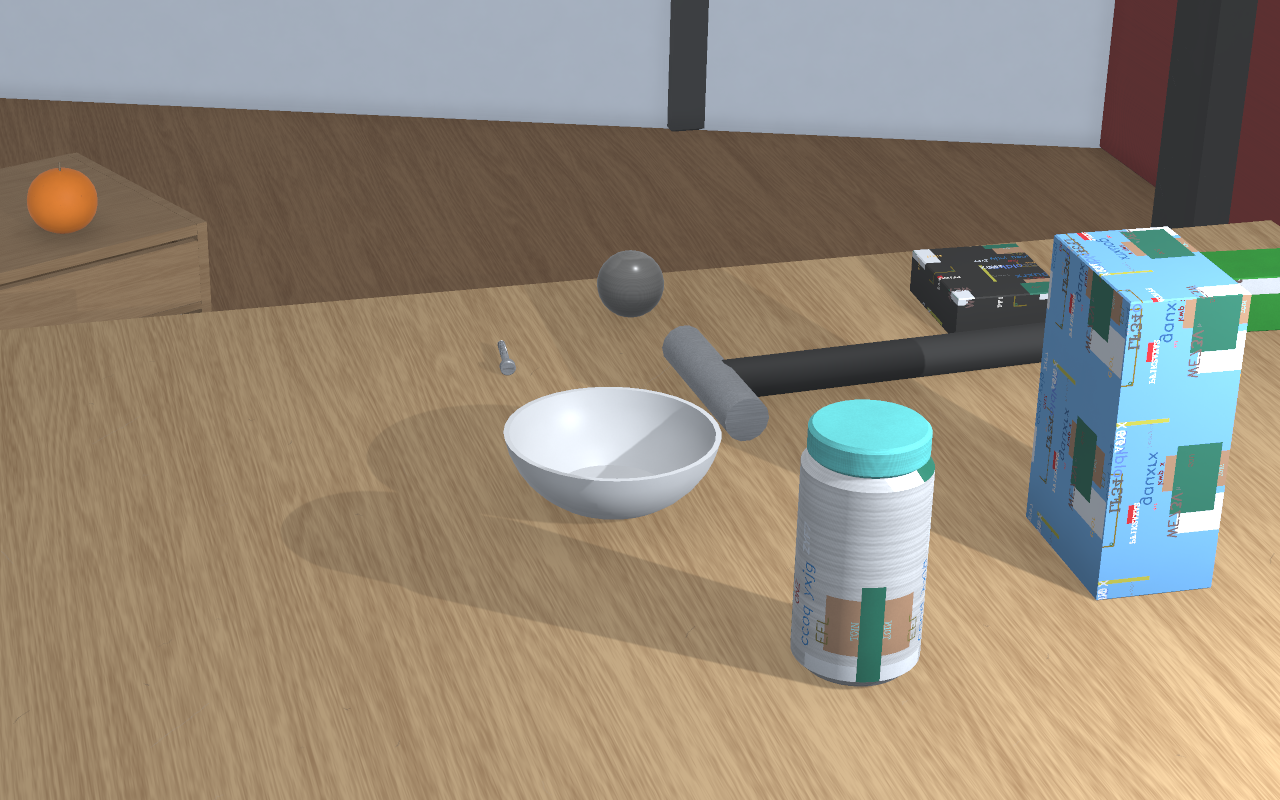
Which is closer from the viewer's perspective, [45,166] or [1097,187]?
[45,166]

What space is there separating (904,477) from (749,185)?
3444mm

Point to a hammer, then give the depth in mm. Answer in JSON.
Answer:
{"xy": [835, 367], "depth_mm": 1453}

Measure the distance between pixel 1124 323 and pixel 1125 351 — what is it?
0.014 meters

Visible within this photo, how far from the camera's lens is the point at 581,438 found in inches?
53.67

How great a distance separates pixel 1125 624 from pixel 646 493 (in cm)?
25.3

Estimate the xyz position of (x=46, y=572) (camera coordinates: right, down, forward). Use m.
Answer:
(-0.302, 0.088, 1.243)

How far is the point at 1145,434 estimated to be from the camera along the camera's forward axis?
1.206 metres

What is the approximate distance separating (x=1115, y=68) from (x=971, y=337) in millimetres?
3322

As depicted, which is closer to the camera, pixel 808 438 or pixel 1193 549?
pixel 808 438

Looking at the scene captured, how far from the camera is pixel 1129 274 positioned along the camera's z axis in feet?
3.953

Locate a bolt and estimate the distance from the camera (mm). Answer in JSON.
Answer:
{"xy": [505, 362], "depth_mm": 1472}

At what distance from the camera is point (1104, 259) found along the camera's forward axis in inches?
48.13

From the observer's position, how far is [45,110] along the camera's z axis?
15.864 feet

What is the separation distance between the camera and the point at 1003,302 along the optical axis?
1.534 m

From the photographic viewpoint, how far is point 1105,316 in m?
1.201

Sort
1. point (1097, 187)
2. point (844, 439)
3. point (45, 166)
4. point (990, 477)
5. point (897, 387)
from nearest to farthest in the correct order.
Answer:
point (844, 439), point (990, 477), point (897, 387), point (45, 166), point (1097, 187)

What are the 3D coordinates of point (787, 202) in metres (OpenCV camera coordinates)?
(0.269, -0.360, 4.454)

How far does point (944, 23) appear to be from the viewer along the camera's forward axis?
469.2 centimetres
